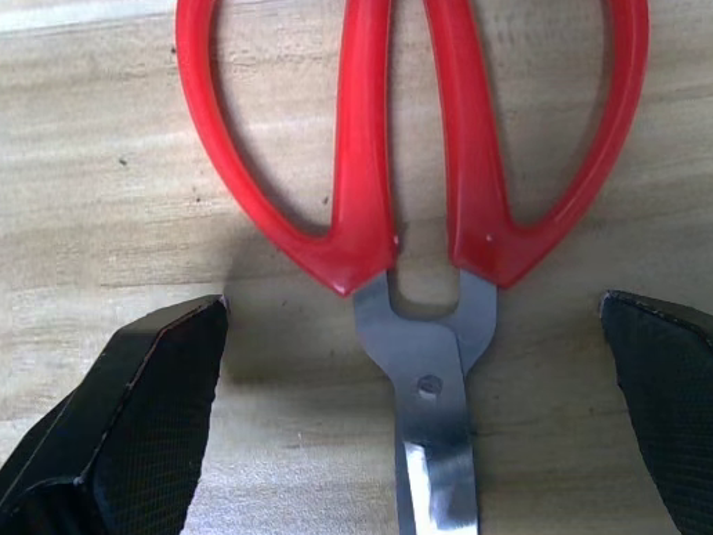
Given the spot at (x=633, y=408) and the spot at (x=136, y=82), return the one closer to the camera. The spot at (x=633, y=408).
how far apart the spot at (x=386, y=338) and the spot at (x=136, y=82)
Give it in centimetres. 7.2cm.
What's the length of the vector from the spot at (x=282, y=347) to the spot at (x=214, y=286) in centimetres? 1.8cm.
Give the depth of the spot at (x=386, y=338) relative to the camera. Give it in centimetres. 9.9cm.
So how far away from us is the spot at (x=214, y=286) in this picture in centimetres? 10.8cm.
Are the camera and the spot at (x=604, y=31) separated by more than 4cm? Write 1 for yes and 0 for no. 1
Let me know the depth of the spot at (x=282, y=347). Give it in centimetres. 10.5cm.
